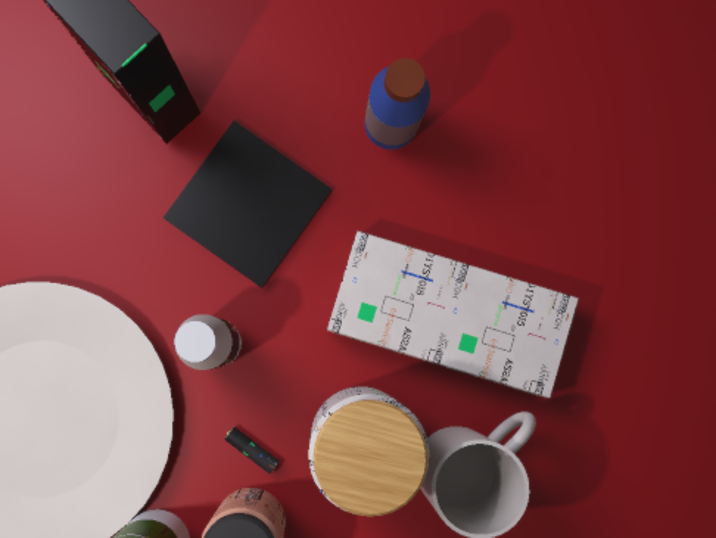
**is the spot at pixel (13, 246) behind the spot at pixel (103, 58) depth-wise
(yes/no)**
yes

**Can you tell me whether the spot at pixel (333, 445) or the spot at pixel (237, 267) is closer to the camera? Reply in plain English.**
Depth-wise, of the spot at pixel (333, 445) and the spot at pixel (237, 267), the nearer is the spot at pixel (333, 445).

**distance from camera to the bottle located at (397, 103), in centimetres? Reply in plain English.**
From where the picture was taken, the bottle located at (397, 103) is about 61.2 cm away.

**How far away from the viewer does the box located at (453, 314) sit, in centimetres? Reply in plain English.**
From the viewpoint of this photo, the box located at (453, 314) is 66.0 cm away.

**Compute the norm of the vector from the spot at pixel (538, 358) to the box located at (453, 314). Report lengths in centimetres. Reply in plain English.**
Straight-line distance, the spot at pixel (538, 358) to the box located at (453, 314): 8.0 cm.

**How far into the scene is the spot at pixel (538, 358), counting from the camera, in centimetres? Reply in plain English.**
The spot at pixel (538, 358) sits 65.9 cm from the camera.

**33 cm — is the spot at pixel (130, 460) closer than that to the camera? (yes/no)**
no

